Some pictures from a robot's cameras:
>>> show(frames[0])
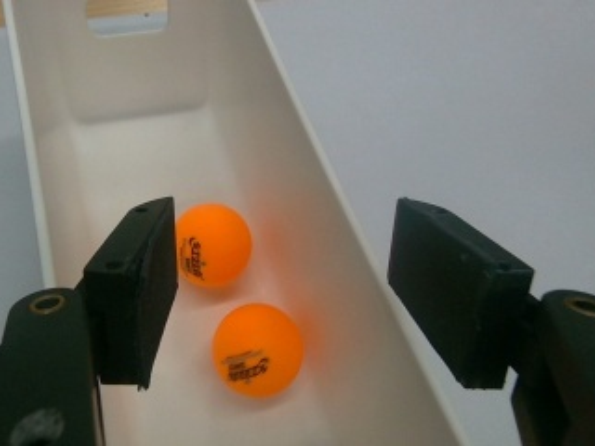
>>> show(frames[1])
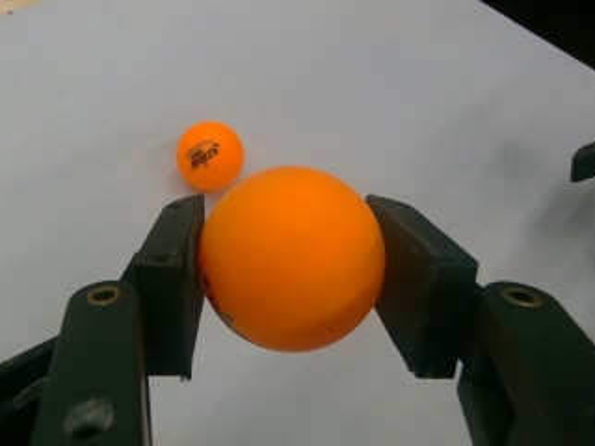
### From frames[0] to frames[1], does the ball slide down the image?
no

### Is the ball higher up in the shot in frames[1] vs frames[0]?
yes

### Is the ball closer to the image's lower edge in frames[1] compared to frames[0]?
no

